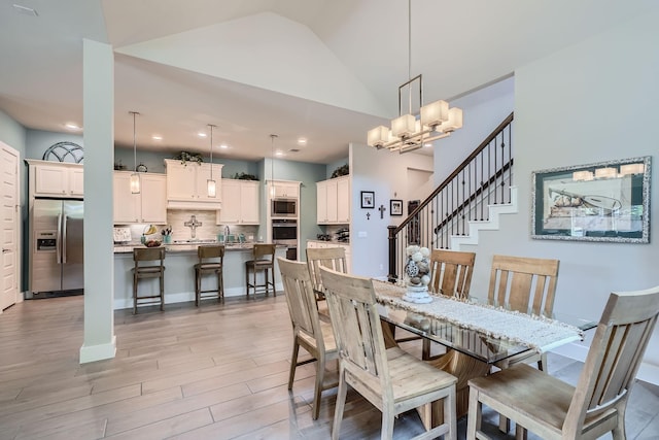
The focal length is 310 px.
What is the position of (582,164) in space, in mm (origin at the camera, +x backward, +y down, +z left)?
(-2844, -514, -2335)

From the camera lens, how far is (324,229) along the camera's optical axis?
26.2 ft

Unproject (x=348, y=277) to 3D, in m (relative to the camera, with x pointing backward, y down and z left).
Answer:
(-1.47, 0.27, -0.09)

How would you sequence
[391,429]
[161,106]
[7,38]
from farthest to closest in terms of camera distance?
[161,106]
[7,38]
[391,429]

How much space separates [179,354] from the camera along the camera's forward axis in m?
2.99

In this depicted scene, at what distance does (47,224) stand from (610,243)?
756 centimetres

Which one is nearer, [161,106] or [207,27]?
[207,27]

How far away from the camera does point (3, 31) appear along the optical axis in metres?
2.71

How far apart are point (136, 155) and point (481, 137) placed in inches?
267

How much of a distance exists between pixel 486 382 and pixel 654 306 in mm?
762

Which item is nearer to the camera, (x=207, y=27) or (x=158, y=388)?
(x=158, y=388)

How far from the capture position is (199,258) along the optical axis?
4.69 metres

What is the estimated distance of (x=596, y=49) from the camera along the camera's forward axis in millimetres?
2760

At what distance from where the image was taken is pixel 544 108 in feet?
10.2

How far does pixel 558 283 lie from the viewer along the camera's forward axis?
3.04m

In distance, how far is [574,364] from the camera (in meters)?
2.81

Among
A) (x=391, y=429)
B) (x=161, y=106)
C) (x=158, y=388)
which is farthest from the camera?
(x=161, y=106)

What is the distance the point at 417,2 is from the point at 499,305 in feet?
10.0

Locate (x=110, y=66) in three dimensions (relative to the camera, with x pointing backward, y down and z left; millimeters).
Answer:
(-2879, -1435, 2046)

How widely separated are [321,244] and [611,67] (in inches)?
209

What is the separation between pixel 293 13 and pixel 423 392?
4.07 metres

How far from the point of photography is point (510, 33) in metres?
3.06

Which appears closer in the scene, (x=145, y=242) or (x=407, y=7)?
(x=407, y=7)
